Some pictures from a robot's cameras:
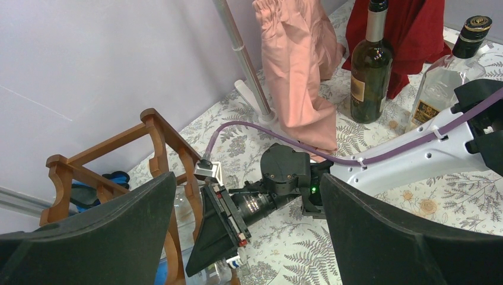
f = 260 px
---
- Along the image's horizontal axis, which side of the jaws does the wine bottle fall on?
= right
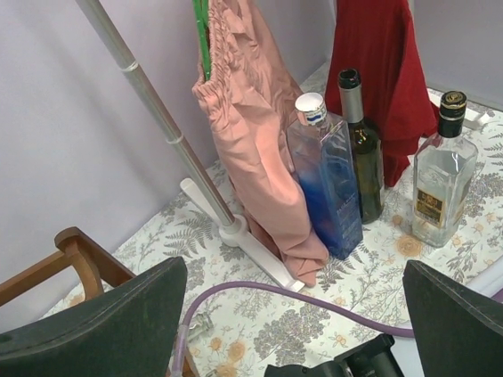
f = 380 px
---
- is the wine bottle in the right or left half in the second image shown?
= right
